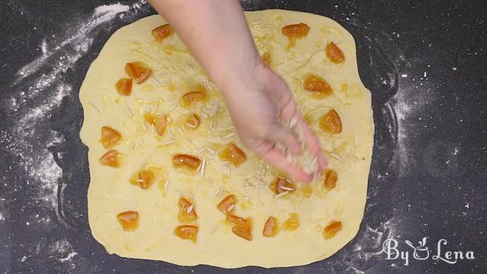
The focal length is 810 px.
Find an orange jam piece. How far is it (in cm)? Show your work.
Position in the image: (316, 84)
Edges: (304, 80), (331, 91)
Apparent size = √((331 - 304)² + (91 - 80)²) = 29 px
True size ≈ 4.0 cm
Depth = focal length · true size / apparent size = 810 · 4.0 / 29 = 111.7 cm
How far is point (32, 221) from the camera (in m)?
1.164
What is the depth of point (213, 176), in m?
1.119
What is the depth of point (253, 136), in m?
0.973
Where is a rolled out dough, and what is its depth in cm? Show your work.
Position in the image: (209, 144)
Edges: (89, 154), (372, 144)
Apparent size = √((372 - 89)² + (154 - 144)²) = 283 px
True size ≈ 39.5 cm
Depth = focal length · true size / apparent size = 810 · 39.5 / 283 = 113.1 cm
